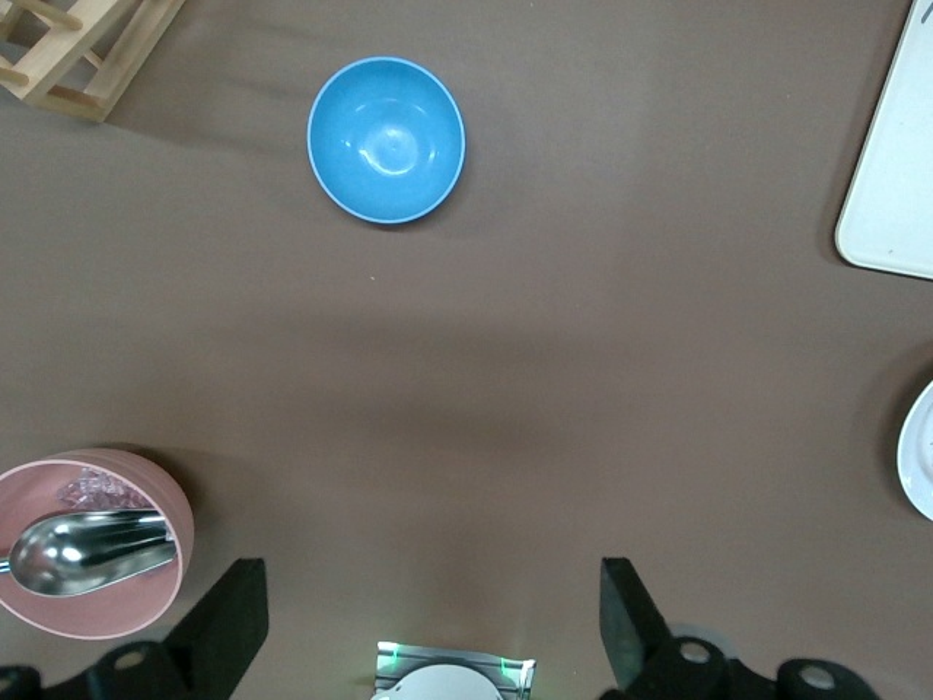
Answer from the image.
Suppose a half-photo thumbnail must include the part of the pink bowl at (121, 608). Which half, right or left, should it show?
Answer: left
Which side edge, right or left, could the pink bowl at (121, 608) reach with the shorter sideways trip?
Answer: left
